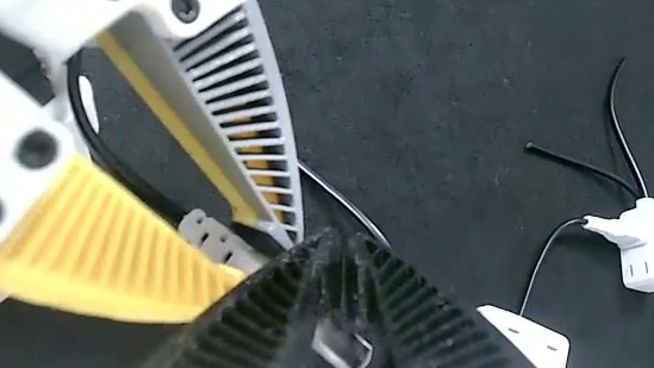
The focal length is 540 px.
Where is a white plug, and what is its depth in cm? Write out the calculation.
Pixel: (645, 232)
Opposite edges: (625, 211), (652, 291)
Size in the image = √((652 − 625)² + (291 − 211)²) = 84 px
True size ≈ 4.9 cm
Distance = focal length × true size ÷ size in the image = 540 × 4.9 ÷ 84 = 31.5 cm
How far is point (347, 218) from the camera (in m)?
0.276
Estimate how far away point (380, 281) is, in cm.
10.5
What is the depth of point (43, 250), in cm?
8.0
